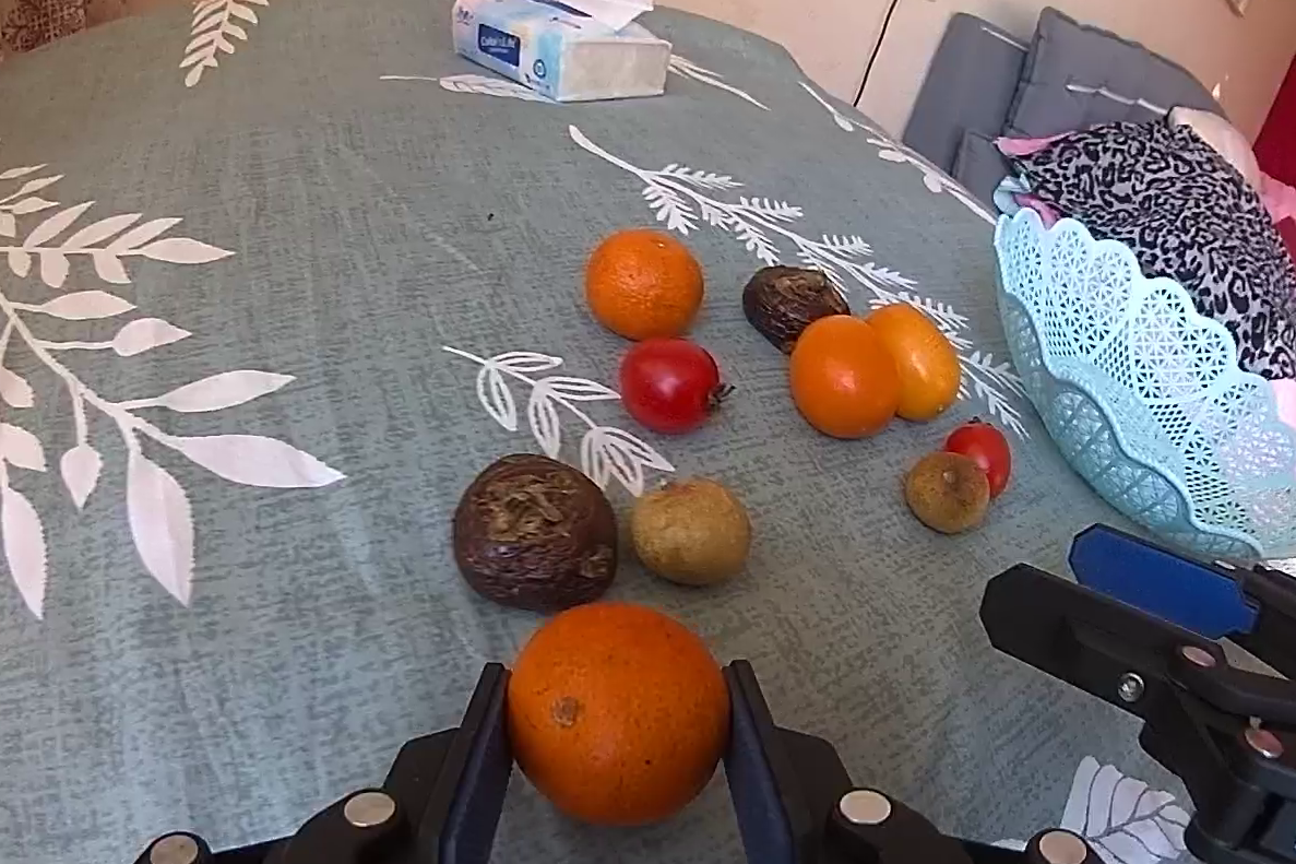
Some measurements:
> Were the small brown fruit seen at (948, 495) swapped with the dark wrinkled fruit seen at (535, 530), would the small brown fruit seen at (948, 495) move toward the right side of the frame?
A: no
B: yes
A
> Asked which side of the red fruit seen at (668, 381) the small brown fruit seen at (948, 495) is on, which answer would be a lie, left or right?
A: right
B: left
B
